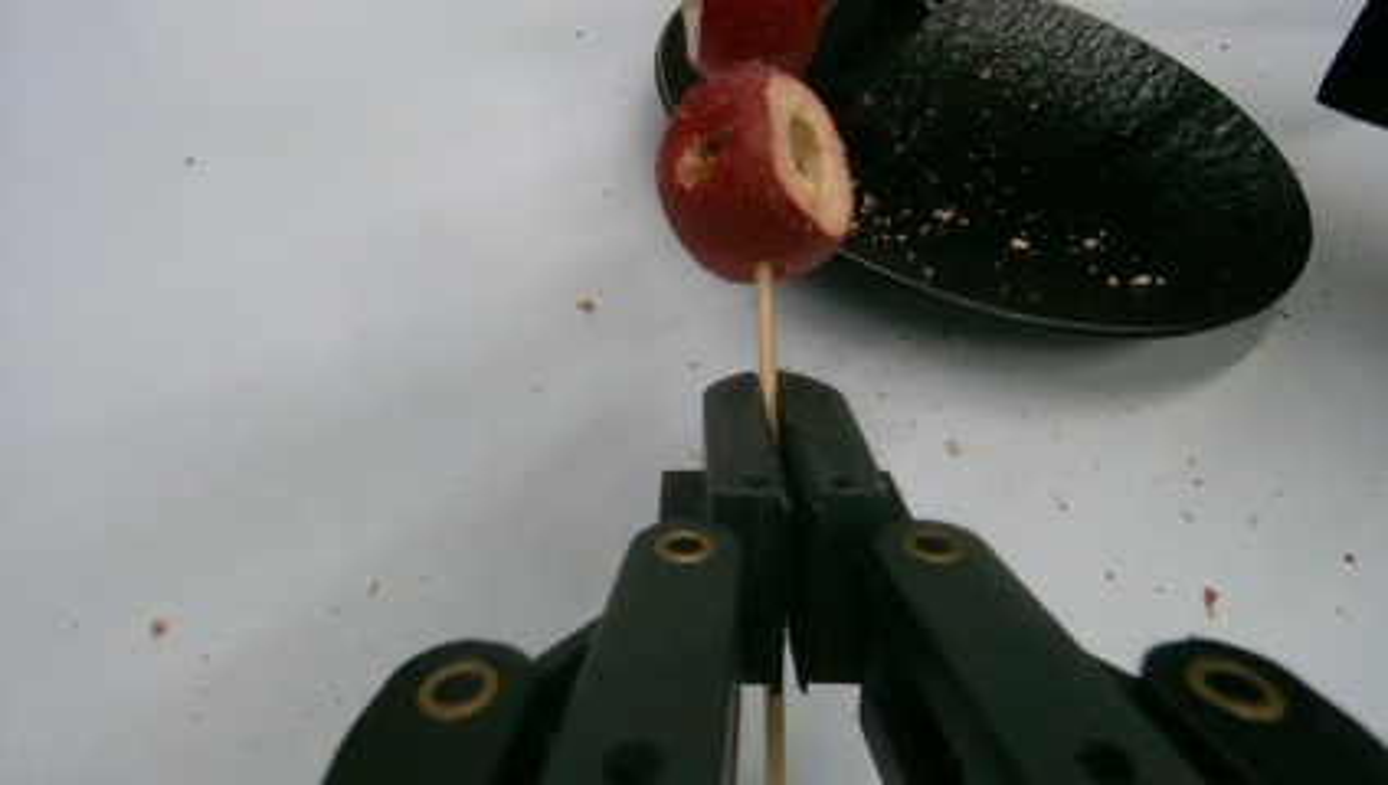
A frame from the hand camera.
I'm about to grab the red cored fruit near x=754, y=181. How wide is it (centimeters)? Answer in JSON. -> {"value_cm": 2.4}
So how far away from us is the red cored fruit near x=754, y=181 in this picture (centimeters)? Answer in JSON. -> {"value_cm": 8.6}
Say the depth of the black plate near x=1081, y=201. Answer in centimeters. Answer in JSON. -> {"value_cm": 22.5}
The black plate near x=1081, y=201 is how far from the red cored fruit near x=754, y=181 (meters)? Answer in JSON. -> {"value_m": 0.184}
